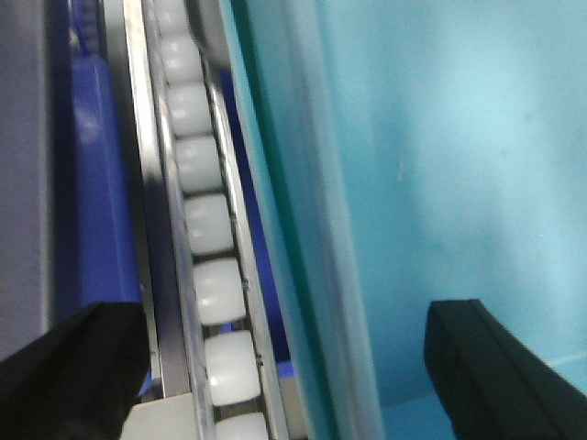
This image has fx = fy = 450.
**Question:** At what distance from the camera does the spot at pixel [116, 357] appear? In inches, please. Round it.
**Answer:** 4 inches

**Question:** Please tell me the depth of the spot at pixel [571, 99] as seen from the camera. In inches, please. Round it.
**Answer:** 8 inches

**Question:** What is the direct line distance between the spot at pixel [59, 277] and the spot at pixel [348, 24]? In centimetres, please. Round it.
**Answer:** 18 centimetres

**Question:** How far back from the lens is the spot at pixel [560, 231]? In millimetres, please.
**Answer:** 200 millimetres

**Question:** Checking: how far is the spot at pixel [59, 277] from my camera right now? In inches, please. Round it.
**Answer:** 9 inches

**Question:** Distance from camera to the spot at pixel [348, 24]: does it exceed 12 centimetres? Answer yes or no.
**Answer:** yes

